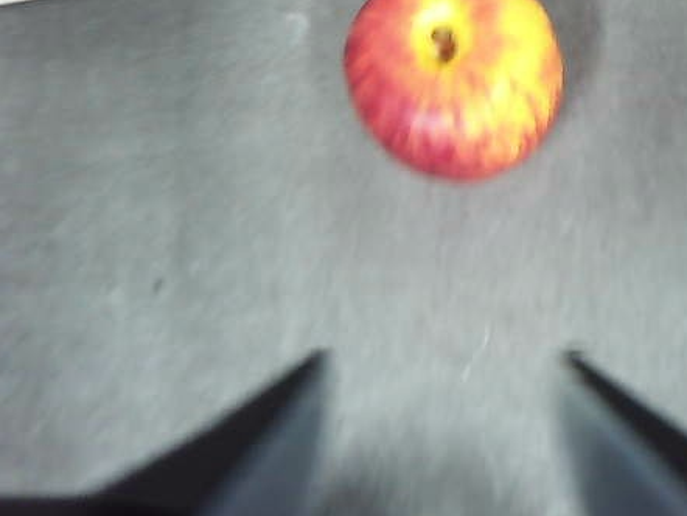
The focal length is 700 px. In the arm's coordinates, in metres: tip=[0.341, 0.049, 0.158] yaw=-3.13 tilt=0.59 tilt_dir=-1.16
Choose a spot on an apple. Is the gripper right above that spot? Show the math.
Apple: at (454, 67)
Spot straight below the gripper: (536, 360)
Error right in the picture ~ -0.018 m
Error up in the picture ~ 0.093 m
Picture right, in the arm's axes = (cos(yaw), sin(yaw)) = (cos(-3.13), sin(-3.13)) = (-1.000, -0.012)
Picture up, in the arm's axes = (-sin(yaw), cos(yaw)) = (0.012, -1.000)
Move = error right * picture right + error up * picture up = -0.018 * (-1.000, -0.012) + 0.093 * (0.012, -1.000) = (0.019, -0.093) m
New position = tip + move = (0.341, 0.049) + (0.019, -0.093) = (0.360, -0.044) m
Distance to move = sqrt(0.019**2 + (-0.093)**2) = 0.095 m
Lined up (within 0.02 m)? 0.095 >= 0.02, so no
